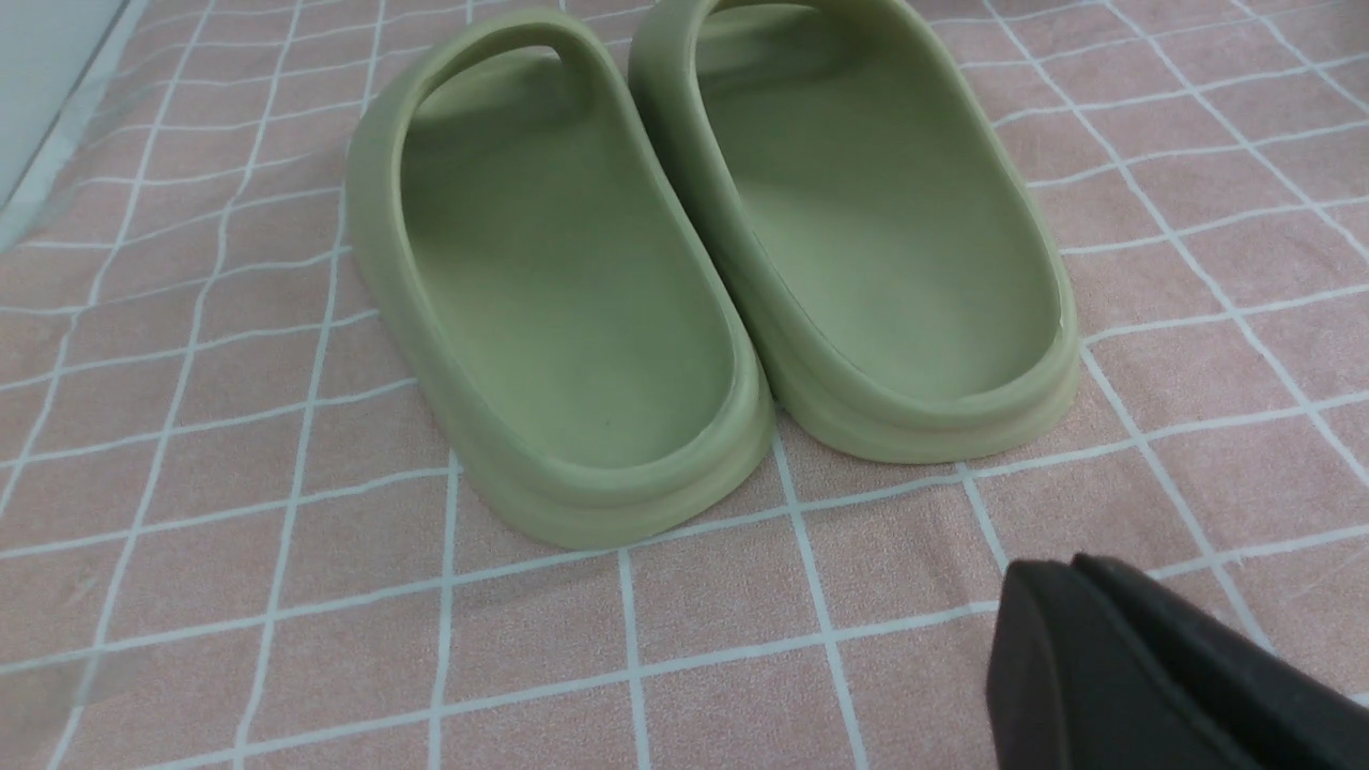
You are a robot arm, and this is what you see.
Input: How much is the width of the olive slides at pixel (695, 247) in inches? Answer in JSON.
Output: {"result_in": 3.8}
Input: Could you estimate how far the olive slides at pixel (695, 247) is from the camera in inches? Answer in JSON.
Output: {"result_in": 11.6}
